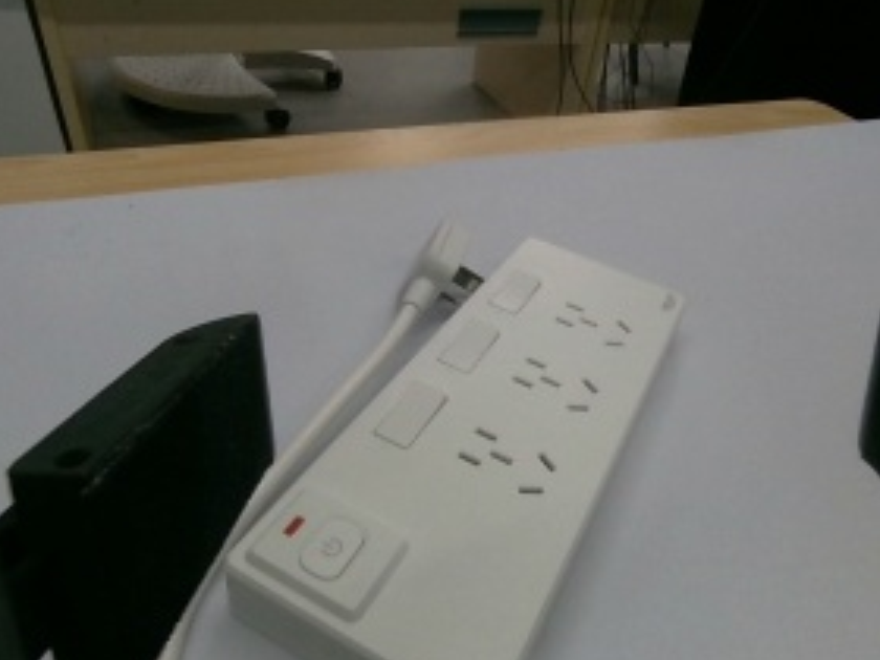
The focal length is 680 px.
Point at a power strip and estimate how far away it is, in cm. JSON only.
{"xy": [394, 573], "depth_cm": 19.5}
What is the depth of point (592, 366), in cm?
27.6
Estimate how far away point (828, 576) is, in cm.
24.2
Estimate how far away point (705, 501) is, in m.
0.26
